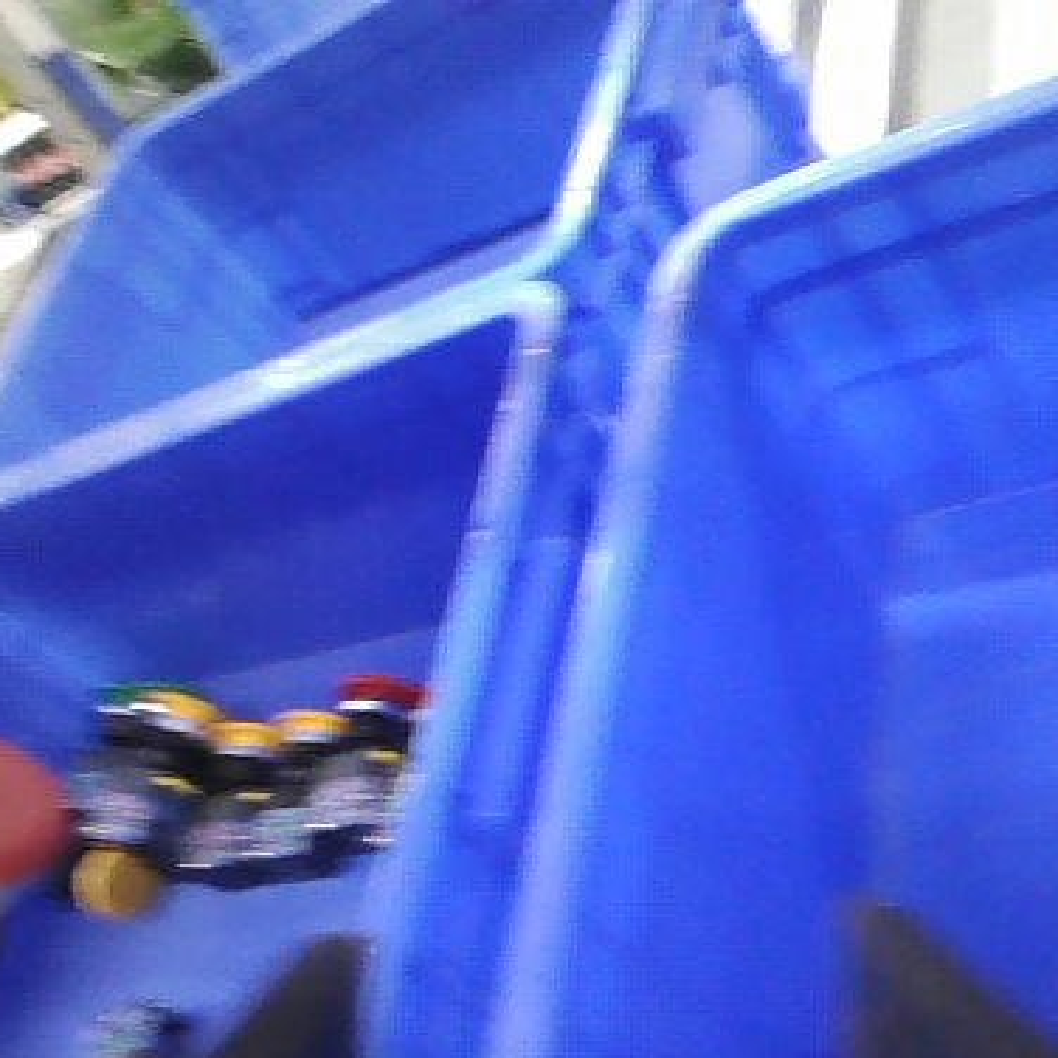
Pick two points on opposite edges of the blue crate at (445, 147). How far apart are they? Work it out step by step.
Physical size ≈ 42.7 cm
Edge pixels: (52, 269), (801, 100)
Size in the image = √((801 − 52)² + (269 − 100)²) = 768 px
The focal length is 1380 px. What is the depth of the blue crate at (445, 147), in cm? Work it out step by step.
Depth = focal length × physical size ÷ size in the image = 1380 × 42.7 ÷ 768 = 76.7 cm
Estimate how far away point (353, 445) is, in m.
0.58
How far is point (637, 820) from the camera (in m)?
0.34
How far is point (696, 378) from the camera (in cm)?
42.2
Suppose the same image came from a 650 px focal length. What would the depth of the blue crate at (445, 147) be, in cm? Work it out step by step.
Depth = focal length × physical size ÷ size in the image = 650 × 42.7 ÷ 768 = 36.1 cm
